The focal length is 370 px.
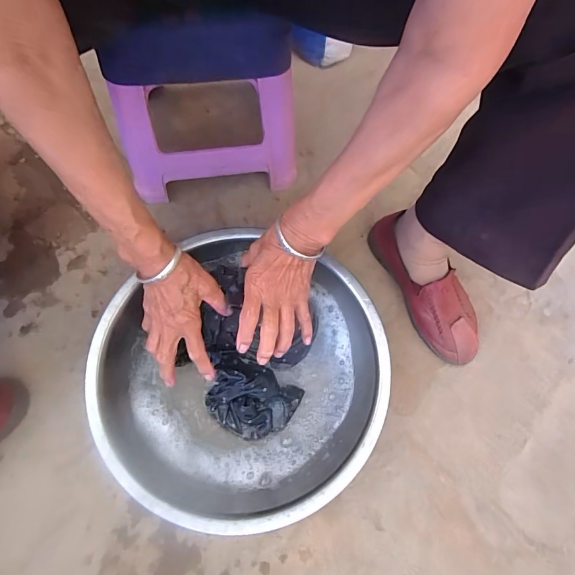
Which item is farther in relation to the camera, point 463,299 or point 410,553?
point 463,299

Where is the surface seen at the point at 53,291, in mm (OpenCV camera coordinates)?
(-358, 6, 565)

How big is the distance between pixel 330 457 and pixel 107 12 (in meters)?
0.528

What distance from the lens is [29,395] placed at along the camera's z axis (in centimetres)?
50.9

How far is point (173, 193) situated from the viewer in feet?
2.080

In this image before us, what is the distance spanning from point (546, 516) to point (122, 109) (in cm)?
76.3

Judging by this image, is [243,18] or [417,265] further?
[417,265]

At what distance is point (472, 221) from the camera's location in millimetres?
433

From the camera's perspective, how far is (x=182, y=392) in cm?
49.9

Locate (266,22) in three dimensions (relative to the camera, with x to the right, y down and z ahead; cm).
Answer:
(-2.4, -29.6, 41.3)

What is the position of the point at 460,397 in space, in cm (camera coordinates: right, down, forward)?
(25.5, 16.2, 54.5)

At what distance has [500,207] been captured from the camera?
399mm

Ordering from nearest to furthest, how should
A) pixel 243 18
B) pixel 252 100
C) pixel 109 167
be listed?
pixel 109 167 < pixel 243 18 < pixel 252 100

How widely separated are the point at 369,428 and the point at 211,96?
651 millimetres

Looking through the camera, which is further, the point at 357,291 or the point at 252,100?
the point at 252,100

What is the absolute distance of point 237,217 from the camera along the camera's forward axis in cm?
63.1

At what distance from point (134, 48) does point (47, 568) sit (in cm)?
60.9

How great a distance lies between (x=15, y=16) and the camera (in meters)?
0.242

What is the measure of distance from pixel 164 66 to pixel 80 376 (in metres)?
0.421

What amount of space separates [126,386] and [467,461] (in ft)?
1.537

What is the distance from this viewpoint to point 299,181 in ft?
2.163

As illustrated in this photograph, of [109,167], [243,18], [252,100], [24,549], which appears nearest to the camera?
[109,167]

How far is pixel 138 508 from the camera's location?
0.465m
